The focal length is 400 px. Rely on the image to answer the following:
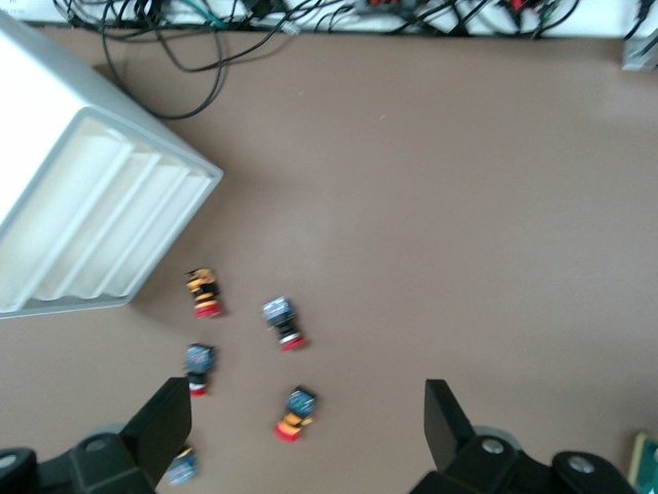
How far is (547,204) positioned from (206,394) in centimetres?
59.7

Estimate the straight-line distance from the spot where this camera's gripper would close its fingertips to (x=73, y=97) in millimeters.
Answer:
391

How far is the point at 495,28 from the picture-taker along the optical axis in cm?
58.6

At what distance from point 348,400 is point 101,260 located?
0.41m

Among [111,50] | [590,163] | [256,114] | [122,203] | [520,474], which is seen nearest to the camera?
[520,474]

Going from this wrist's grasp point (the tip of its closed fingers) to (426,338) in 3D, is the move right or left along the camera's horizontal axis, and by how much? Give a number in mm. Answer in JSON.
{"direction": "right", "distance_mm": 148}

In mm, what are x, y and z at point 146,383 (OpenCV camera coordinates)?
(-315, 223, 670)

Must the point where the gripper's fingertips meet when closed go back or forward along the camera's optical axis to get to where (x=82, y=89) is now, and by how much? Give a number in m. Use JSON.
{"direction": "forward", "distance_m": 0.270}

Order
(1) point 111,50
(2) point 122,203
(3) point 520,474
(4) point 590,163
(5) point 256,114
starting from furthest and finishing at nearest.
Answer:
1. (1) point 111,50
2. (5) point 256,114
3. (4) point 590,163
4. (2) point 122,203
5. (3) point 520,474

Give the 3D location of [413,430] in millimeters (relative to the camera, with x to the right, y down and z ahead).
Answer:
(119, 262, 579)

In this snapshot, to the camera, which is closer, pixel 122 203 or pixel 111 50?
pixel 122 203

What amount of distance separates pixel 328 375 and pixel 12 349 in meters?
0.60

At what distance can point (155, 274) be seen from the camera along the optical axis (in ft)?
2.22

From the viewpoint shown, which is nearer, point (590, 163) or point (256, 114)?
point (590, 163)

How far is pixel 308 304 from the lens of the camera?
0.62 metres

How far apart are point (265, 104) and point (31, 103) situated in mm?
337

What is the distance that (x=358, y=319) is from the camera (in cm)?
60.4

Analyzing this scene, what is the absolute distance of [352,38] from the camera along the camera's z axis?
0.63 meters

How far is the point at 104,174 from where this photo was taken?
44.9 centimetres

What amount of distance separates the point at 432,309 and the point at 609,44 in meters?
0.45

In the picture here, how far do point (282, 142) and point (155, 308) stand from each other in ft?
1.15

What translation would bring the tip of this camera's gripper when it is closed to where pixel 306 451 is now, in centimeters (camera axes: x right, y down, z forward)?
(-2.9, 24.4, 44.5)

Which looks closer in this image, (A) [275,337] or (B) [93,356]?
(A) [275,337]

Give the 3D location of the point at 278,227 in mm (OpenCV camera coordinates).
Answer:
(-86, -38, 638)

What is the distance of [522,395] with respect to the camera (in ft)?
1.81

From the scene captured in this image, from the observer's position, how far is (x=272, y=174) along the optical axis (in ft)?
2.11

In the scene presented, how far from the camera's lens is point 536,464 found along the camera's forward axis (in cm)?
10.6
